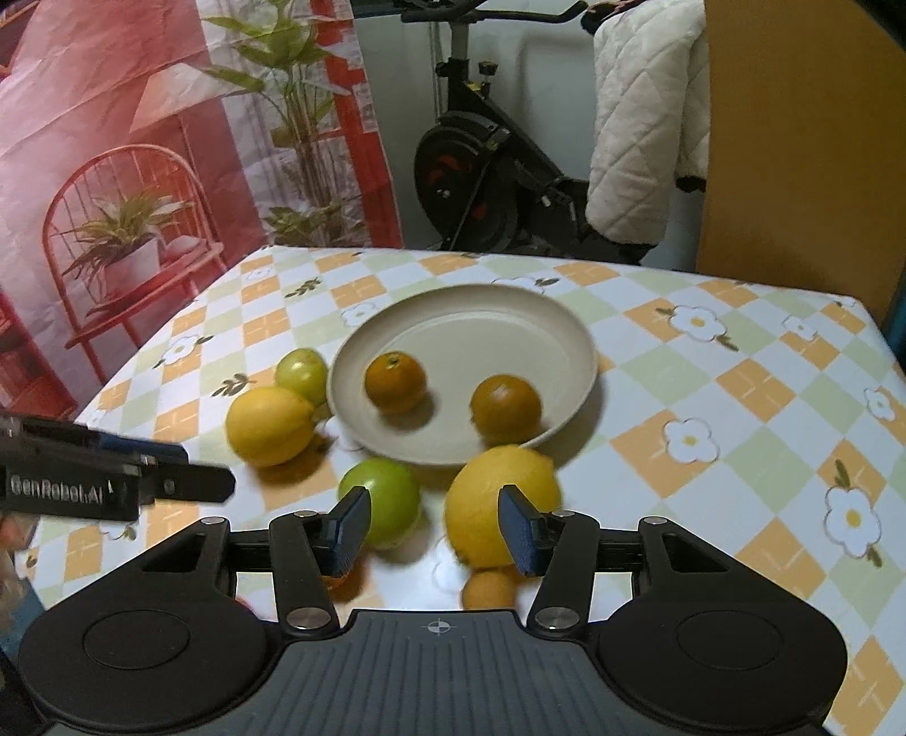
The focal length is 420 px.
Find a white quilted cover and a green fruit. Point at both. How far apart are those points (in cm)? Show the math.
White quilted cover: at (640, 142), depth ≈ 55.8 cm
Green fruit: at (385, 504), depth ≈ 21.4 cm
Offset in the image plane ≈ 61.2 cm
Depth offset = 55.8 - 21.4 = 34.4 cm
Straight-line distance = √(offset in the image plane² + depth offset²) = √(61.2² + 34.4²) = 70.2 cm
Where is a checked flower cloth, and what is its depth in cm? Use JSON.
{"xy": [736, 397], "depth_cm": 25.9}
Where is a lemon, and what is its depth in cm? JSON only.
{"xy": [478, 502], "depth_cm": 19.1}
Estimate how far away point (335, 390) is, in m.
0.30
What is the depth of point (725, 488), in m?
0.21
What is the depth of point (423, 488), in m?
0.26
